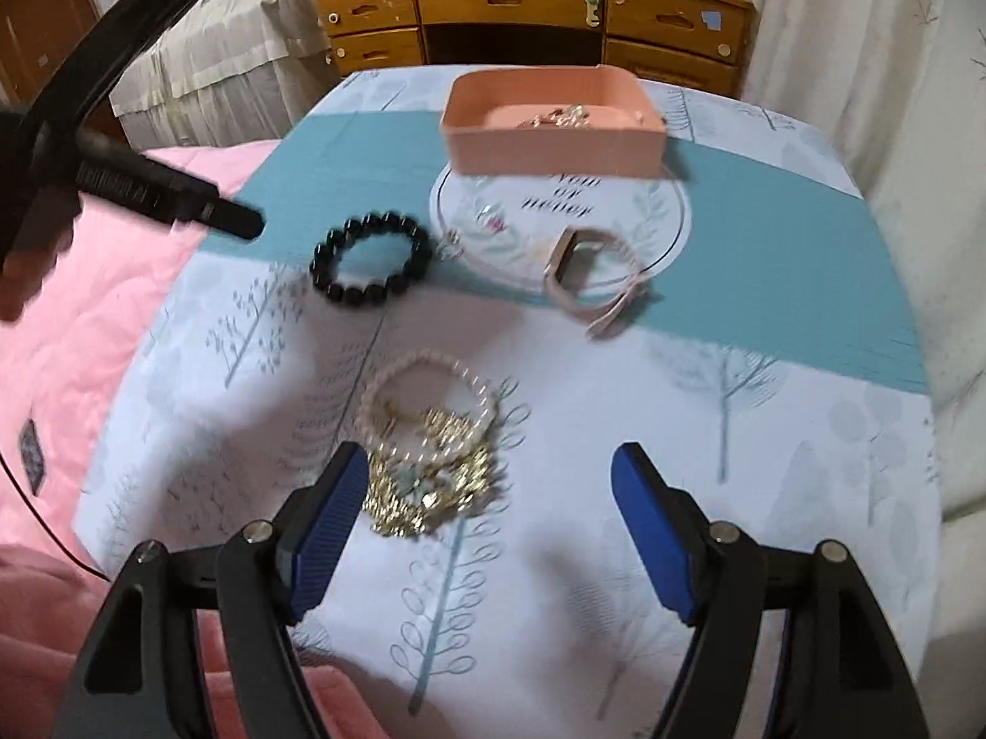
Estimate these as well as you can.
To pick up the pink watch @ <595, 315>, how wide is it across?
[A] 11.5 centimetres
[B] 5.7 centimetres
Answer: [B]
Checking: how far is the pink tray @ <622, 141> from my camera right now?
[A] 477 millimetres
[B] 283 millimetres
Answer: [B]
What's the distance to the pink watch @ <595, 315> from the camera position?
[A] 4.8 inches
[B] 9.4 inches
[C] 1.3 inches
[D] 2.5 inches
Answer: [B]
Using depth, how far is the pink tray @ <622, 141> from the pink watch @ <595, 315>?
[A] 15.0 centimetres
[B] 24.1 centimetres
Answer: [A]
